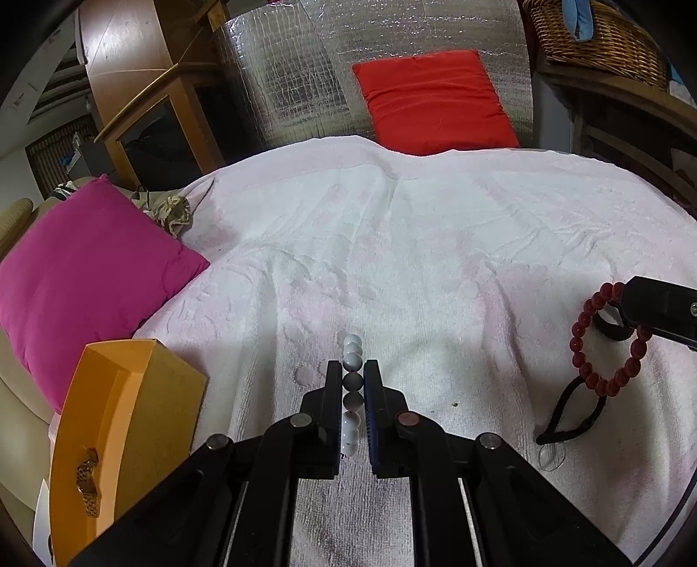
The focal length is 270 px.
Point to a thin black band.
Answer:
(574, 414)

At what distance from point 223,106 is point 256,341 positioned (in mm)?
852

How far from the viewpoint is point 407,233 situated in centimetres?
27.9

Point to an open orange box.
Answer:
(126, 418)

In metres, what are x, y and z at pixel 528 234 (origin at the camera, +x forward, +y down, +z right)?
(0.224, -0.066, 0.185)

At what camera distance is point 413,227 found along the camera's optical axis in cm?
28.4

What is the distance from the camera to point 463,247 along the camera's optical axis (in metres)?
0.238

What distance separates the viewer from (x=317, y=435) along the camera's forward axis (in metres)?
0.077

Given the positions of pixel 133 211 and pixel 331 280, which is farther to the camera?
pixel 133 211

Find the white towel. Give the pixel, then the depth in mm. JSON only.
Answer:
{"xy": [435, 244], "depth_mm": 254}

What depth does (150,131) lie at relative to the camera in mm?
534

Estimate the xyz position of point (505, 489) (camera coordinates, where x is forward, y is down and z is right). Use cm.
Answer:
(4.6, 4.7, 3.9)

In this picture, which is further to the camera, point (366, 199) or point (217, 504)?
point (366, 199)

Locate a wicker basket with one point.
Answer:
[600, 39]

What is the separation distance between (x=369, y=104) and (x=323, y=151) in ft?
1.078

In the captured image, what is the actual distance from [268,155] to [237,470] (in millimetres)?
583

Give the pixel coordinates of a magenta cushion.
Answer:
[87,271]

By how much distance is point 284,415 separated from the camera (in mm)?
167

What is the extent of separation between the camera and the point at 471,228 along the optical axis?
256mm

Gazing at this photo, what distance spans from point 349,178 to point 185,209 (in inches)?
12.36

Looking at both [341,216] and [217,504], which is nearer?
[217,504]

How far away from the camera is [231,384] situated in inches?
7.65

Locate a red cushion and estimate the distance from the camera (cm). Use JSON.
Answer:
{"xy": [431, 100], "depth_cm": 53.1}
